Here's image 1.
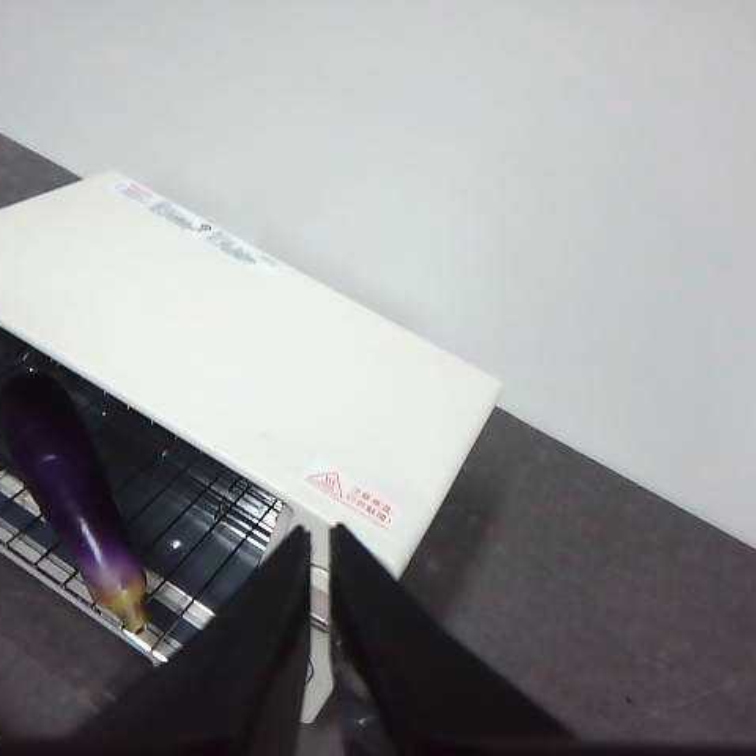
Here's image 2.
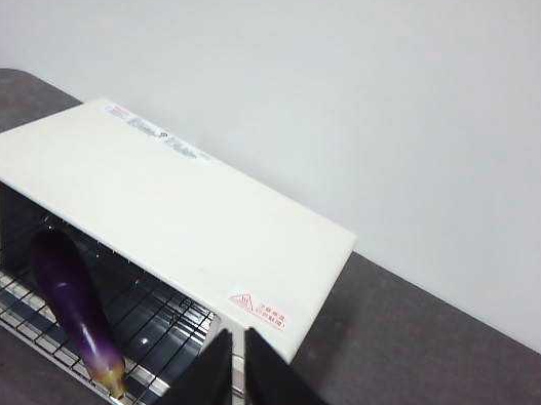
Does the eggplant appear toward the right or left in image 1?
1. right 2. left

2.

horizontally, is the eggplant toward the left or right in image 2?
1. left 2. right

1.

